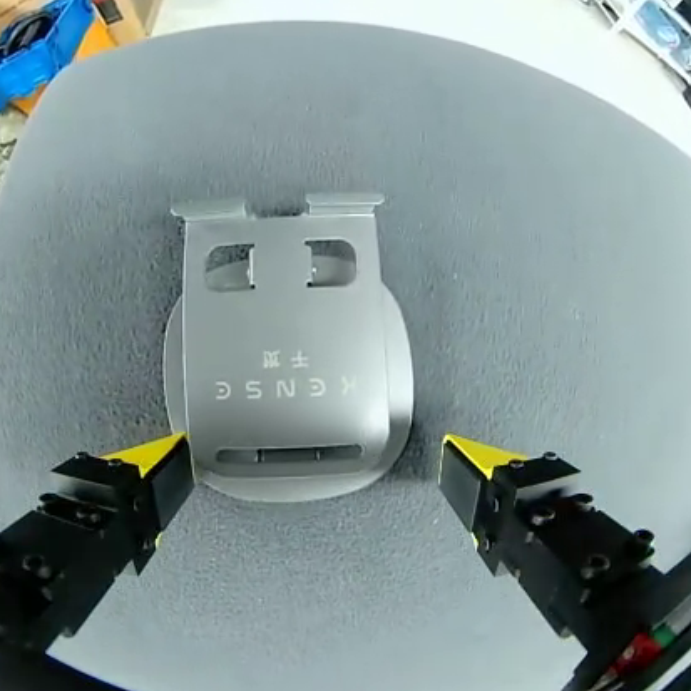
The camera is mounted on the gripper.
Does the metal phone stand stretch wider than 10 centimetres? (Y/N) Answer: N
